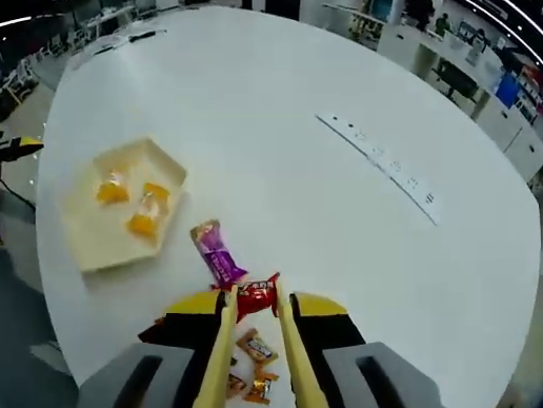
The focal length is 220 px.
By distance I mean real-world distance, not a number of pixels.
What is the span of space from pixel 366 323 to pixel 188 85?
565 millimetres

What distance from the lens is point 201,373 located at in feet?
0.158

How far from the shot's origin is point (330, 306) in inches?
3.59

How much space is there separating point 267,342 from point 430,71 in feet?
10.554

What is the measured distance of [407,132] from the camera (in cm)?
40.4

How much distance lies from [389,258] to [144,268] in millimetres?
313

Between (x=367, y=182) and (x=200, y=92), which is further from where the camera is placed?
(x=200, y=92)

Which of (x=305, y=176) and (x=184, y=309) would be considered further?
(x=305, y=176)

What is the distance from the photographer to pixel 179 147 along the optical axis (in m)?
0.338

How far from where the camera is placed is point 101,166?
288mm

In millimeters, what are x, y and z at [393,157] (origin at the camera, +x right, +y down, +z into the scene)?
(222, -82, 356)

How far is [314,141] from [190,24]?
1.044 m

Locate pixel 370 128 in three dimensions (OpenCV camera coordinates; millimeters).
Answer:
(200, -149, 394)

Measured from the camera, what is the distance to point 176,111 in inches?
15.38

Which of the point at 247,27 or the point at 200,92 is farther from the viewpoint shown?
the point at 247,27

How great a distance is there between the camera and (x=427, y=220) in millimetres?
292

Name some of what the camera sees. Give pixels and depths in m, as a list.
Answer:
- red wrapped snack [257,295]: 0.131 m

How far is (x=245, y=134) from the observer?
360 millimetres
